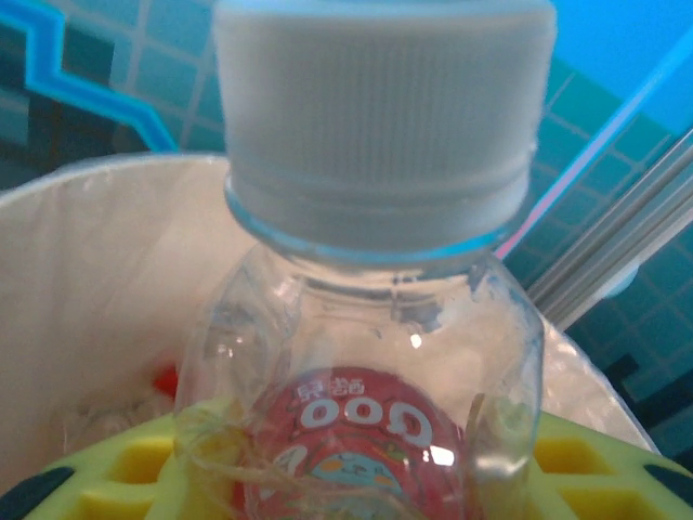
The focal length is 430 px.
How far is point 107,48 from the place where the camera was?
244 mm

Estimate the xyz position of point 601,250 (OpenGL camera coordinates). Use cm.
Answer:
(22.5, 1.2, -37.3)

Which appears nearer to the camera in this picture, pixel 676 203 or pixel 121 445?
pixel 121 445

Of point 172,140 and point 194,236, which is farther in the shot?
point 172,140

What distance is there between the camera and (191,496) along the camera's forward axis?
60 mm

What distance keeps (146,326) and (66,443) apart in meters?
0.059

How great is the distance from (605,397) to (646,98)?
231mm

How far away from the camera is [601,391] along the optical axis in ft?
0.685

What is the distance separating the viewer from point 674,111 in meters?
0.316

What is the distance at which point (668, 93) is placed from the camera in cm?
30.6

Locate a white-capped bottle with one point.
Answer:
(368, 326)

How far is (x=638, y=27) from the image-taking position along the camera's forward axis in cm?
27.4

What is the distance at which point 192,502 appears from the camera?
0.061 m

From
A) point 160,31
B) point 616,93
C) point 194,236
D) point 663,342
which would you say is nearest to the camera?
point 194,236

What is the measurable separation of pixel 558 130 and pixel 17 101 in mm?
364

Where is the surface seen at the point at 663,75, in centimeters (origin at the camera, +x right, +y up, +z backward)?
(22.3, 13.4, -29.7)

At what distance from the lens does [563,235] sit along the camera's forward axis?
15.13 inches

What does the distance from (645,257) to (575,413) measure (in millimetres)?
214
